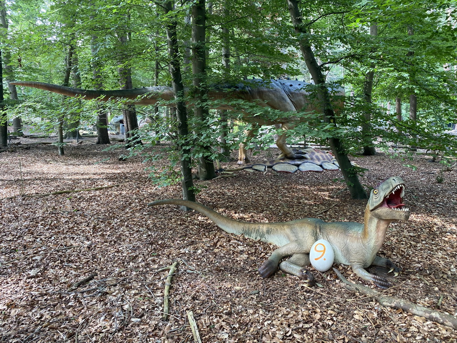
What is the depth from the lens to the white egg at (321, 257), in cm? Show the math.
Edge pixels: (321, 239), (321, 272)
Real size across the line of sight ≈ 34.8 cm
Size in pixels = 272 - 239 = 33 px
Focal length ≈ 300 px
Distance = focal length * real size / size in pixels = 300 * 34.8 / 33 = 316.4 cm
